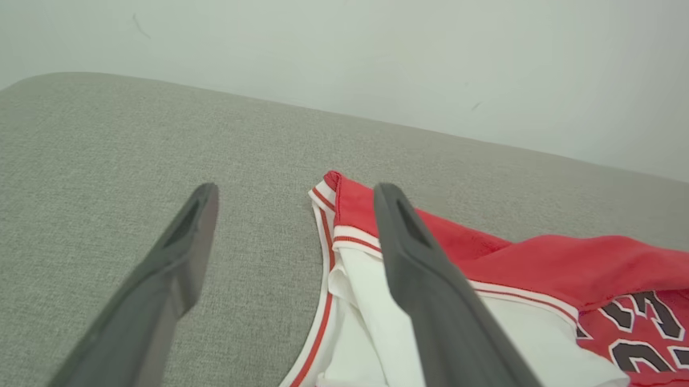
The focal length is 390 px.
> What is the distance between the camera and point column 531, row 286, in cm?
About 27 cm
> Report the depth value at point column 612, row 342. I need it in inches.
About 11 in
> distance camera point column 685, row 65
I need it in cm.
About 68 cm
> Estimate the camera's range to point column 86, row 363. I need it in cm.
About 6 cm
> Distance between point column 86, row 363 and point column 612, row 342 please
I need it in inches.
About 12 in
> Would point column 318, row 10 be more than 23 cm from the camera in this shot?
Yes
